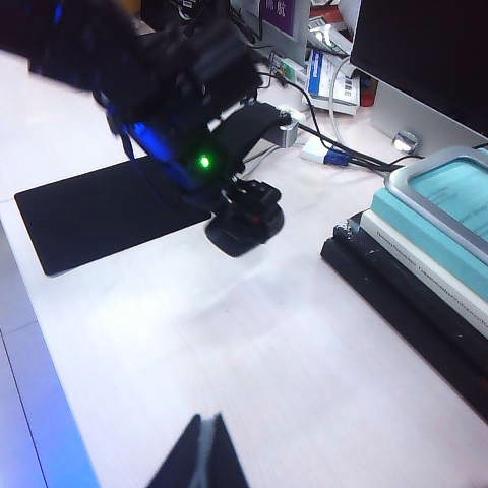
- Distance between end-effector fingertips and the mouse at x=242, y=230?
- approximately 34.9 cm
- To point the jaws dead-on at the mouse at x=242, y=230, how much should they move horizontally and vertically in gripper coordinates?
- left: 0.5 cm, down: 13.9 cm
